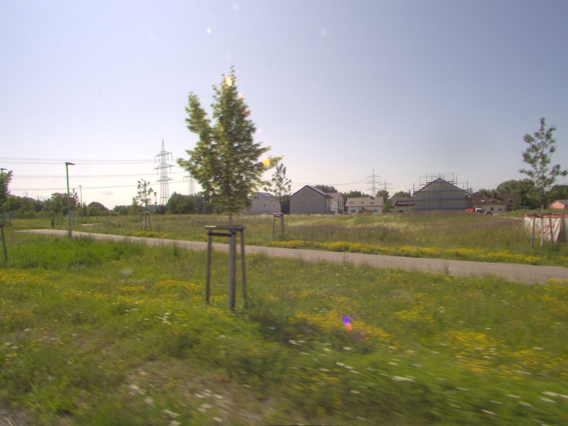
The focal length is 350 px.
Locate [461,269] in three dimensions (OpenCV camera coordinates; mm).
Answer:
(6443, 1968, 12305)

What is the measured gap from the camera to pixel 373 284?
944 cm

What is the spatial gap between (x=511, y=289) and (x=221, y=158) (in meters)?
8.10

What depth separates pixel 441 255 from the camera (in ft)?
51.4

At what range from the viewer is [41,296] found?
263 inches

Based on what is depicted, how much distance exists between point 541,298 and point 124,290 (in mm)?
10481

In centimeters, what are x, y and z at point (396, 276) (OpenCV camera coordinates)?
(342, 187, 1046)

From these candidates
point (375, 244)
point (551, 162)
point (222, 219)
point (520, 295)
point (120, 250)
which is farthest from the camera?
point (222, 219)

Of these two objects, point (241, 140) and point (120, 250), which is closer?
point (241, 140)

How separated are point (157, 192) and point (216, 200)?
2797 centimetres

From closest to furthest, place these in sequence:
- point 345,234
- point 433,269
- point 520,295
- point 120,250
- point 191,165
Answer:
point 191,165 → point 520,295 → point 433,269 → point 120,250 → point 345,234

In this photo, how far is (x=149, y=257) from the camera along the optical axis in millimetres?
16765

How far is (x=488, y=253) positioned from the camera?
15765mm

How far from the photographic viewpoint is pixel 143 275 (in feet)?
40.6

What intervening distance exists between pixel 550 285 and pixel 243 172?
27.7 feet

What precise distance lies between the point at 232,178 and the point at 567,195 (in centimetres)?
1474

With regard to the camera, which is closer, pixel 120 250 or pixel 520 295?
pixel 520 295

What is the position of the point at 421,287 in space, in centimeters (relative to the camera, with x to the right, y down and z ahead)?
(348, 180, 862)

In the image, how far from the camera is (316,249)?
18.5 m

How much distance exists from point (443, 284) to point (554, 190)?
928 centimetres

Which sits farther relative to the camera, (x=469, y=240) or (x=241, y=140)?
(x=469, y=240)

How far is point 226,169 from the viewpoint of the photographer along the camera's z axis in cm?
666

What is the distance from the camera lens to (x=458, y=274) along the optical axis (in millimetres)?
9828
